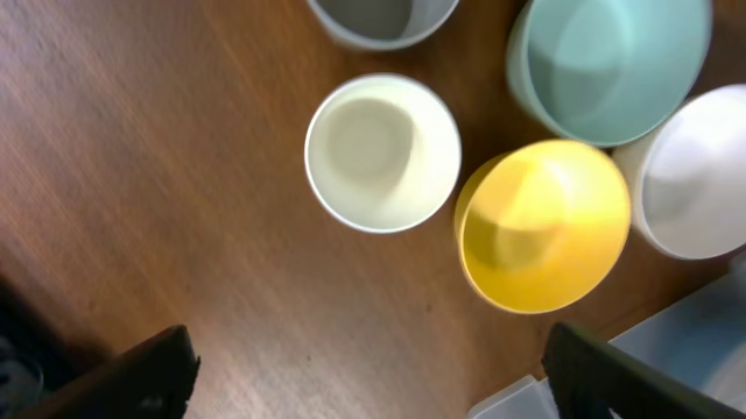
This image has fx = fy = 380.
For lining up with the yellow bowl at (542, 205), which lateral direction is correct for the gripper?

Right.

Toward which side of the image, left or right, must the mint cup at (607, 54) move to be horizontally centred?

Left.

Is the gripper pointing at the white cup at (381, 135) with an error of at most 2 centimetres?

Yes.

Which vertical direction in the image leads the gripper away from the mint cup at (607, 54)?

Down.

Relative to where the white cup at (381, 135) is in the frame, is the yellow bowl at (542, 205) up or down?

Down.

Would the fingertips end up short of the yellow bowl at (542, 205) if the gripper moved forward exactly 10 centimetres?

Yes.

